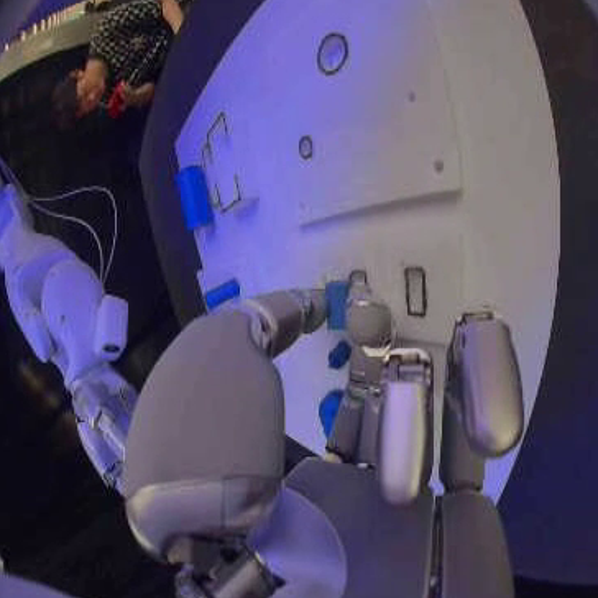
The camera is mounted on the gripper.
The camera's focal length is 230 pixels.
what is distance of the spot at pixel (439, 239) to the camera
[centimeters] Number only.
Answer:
10.1
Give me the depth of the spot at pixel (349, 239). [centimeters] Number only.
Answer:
14.1
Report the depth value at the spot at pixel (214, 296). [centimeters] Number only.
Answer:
22.3
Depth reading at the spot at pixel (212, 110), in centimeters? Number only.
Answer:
20.9
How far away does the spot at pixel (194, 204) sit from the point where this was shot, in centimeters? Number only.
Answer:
24.3
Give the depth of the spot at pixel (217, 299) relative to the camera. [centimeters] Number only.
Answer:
22.5
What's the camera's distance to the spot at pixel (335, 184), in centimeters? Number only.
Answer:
13.3
